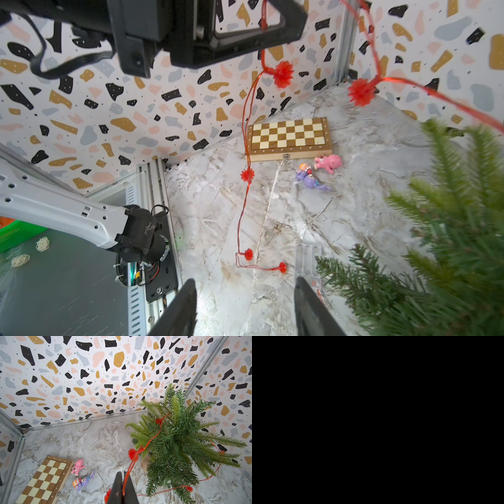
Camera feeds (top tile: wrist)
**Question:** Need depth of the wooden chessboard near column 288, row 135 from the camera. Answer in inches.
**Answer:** Estimated at 23 inches.

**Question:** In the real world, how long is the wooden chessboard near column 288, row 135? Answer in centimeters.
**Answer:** I'd guess 23 centimeters.

